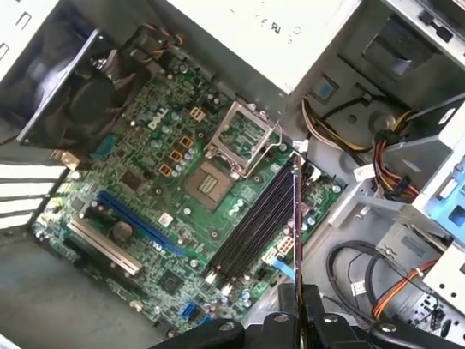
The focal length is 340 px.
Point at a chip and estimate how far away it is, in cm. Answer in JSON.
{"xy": [169, 282], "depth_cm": 36.7}
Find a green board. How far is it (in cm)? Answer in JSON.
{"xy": [152, 165], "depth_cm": 35.8}
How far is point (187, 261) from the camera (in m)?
0.367
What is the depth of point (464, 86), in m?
0.228
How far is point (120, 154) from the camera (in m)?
0.356
